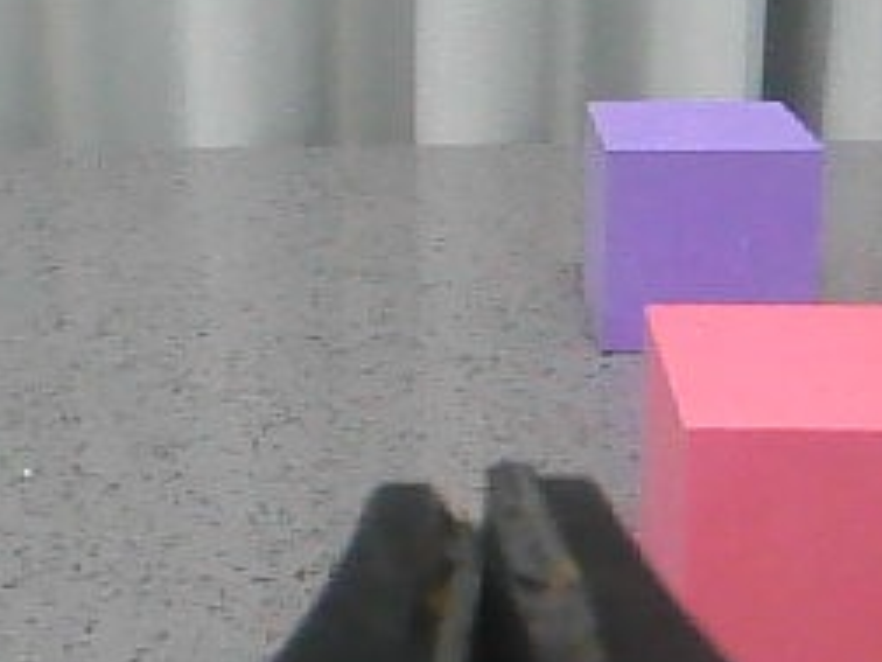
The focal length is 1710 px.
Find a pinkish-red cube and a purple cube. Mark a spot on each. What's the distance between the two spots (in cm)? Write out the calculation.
Pinkish-red cube: at (841, 457), depth ≈ 28.7 cm
Purple cube: at (701, 211), depth ≈ 47.7 cm
Difference across the image ≈ 4.0 cm
Depth difference = 47.7 - 28.7 = 19.0 cm
Straight-line distance = √(difference across the image² + depth difference²) = √(4.0² + 19.0²) = 19.4 cm
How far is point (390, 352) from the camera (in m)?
0.488
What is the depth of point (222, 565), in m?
0.364
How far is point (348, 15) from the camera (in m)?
0.736
